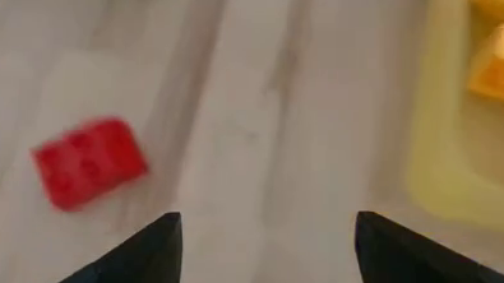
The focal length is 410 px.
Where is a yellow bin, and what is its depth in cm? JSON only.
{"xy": [479, 137], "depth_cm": 20.5}
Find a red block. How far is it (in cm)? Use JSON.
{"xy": [88, 161], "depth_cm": 19.4}
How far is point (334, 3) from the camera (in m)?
0.240
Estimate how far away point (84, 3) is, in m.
0.252
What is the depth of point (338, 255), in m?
0.189
